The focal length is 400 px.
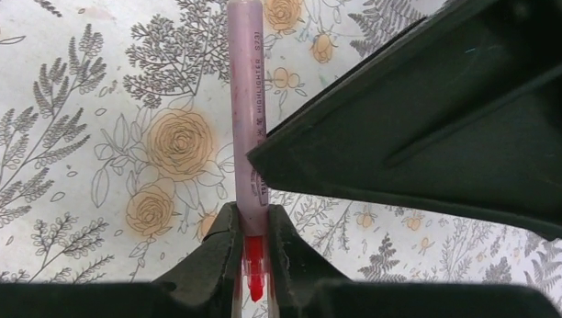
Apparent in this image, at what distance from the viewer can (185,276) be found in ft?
0.27

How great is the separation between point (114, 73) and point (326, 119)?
0.454 feet

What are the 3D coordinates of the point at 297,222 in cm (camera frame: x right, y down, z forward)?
(1.1, 4.4, 27.7)

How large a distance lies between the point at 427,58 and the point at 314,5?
0.586 ft

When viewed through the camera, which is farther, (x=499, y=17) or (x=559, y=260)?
(x=559, y=260)

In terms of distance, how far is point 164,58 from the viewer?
8.36 inches

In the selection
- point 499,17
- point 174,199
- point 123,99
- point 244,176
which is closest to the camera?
point 499,17

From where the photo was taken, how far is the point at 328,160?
10.9 centimetres

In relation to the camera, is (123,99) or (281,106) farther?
(281,106)

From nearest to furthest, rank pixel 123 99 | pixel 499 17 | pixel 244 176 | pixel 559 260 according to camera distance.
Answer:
pixel 499 17 → pixel 244 176 → pixel 123 99 → pixel 559 260

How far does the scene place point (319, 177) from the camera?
11.1 centimetres

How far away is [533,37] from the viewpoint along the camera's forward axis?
94 millimetres

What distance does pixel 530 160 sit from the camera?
0.341 feet

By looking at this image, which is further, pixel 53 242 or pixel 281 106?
pixel 281 106

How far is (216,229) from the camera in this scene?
117 millimetres

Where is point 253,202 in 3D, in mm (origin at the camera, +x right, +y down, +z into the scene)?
(-9, 14, 130)

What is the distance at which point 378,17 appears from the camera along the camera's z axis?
0.963 ft

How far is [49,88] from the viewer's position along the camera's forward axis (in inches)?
7.22

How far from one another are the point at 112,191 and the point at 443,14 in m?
0.18

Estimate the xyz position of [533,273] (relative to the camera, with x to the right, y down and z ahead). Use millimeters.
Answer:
(300, 136, 485)

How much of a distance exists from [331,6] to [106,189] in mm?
184

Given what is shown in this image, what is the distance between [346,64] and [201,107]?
0.11m
